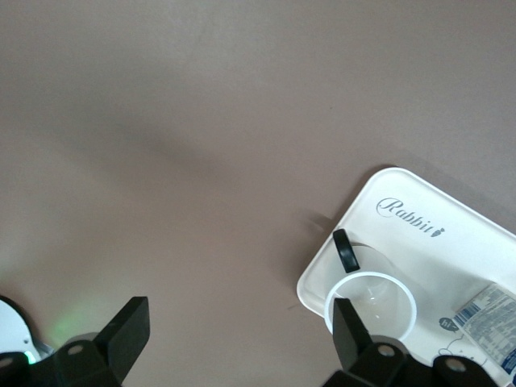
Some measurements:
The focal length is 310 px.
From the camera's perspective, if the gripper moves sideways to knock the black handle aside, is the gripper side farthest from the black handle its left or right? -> left
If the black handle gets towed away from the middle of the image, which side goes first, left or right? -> right
